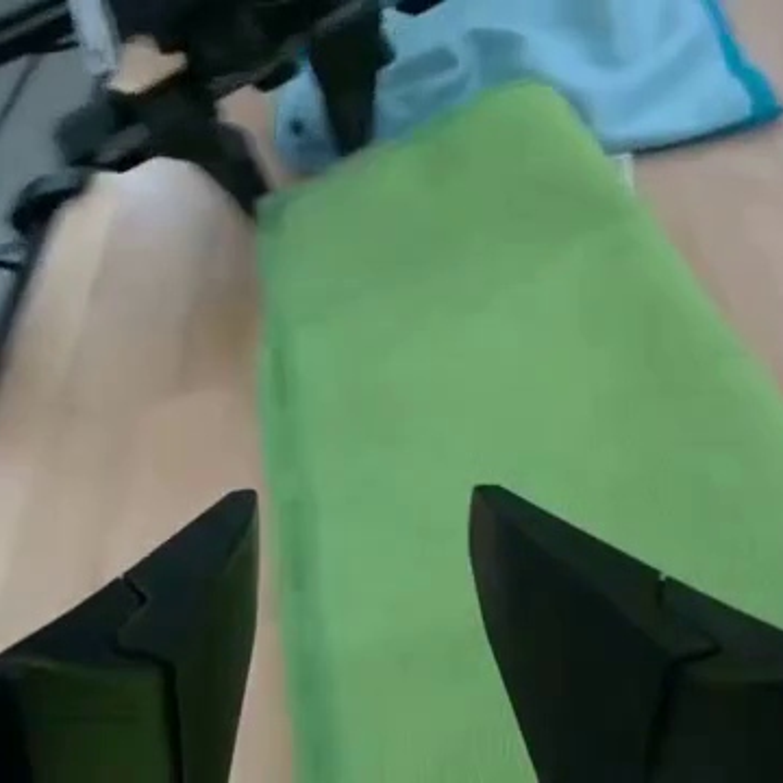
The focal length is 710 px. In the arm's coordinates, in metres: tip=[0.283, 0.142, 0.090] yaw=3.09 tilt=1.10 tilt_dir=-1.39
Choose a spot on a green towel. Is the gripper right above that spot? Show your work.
Green towel: pixel (505, 351)
Spot straight below the gripper: (496, 695)
Offset right in the image ≈ 0.023 m
Offset up in the image ≈ 0.110 m
Image right, in the arm's axes = (cos(yaw), sin(yaw)) = (cos(3.09), sin(3.09)) = (-0.999, 0.052)
Image up, in the arm's axes = (-sin(yaw), cos(yaw)) = (-0.052, -0.999)
Move = offset right × image right + offset up × image up = 0.023 × (-0.999, 0.052) + 0.110 × (-0.052, -0.999) = (-0.029, -0.109) m
New position = tip + move = (0.283, 0.142) + (-0.029, -0.109) = (0.254, 0.033) m
Distance to move = √((-0.029)² + (-0.109)²) = 0.113 m
Lined up (within 0.02 m)? 0.113 ≥ 0.02, so no
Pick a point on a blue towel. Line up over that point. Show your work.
Blue towel: pixel (655, 77)
Spot straight below the gripper: (496, 695)
Offset right in the image ≈ 0.106 m
Offset up in the image ≈ 0.220 m
Image right, in the arm's axes = (cos(yaw), sin(yaw)) = (cos(3.09), sin(3.09)) = (-0.999, 0.052)
Image up, in the arm's axes = (-sin(yaw), cos(yaw)) = (-0.052, -0.999)
Move = offset right × image right + offset up × image up = 0.106 × (-0.999, 0.052) + 0.220 × (-0.052, -0.999) = (-0.117, -0.214) m
New position = tip + move = (0.283, 0.142) + (-0.117, -0.214) = (0.166, -0.072) m
Distance to move = √((-0.117)² + (-0.214)²) = 0.244 m
Lined up before moving (within 0.02 m)? 0.244 ≥ 0.02, so no
